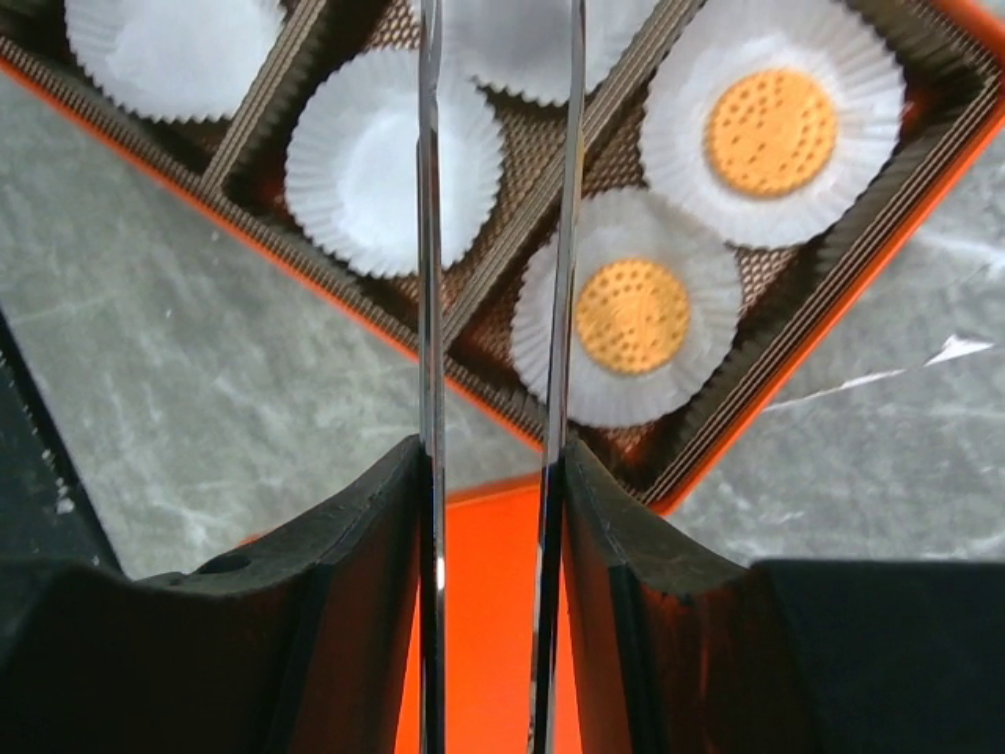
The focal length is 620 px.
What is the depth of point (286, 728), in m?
0.07
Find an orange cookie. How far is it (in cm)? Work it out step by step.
Location: (633, 310)
Edges: (607, 366), (658, 265)
Apparent size = sqrt((658 - 607)^2 + (366 - 265)^2) = 113 px
Physical size ≈ 4.7 cm
Distance from the camera = focal length * physical size / apparent size = 620 * 4.7 / 113 = 25.8 cm
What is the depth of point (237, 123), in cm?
22.3
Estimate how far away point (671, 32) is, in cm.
20.7
